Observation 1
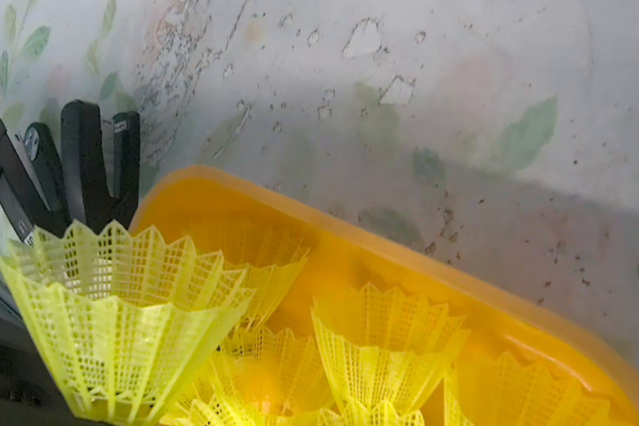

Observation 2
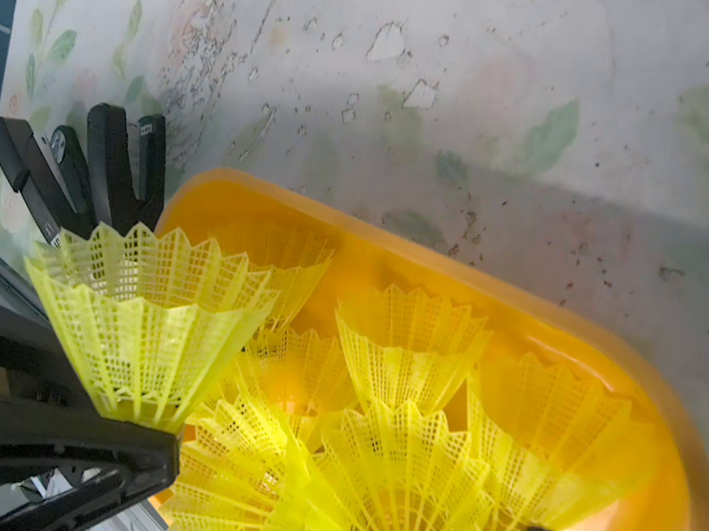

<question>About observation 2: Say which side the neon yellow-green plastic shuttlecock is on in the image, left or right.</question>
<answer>Left.</answer>
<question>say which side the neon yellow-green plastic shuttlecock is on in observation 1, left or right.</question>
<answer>Left.</answer>
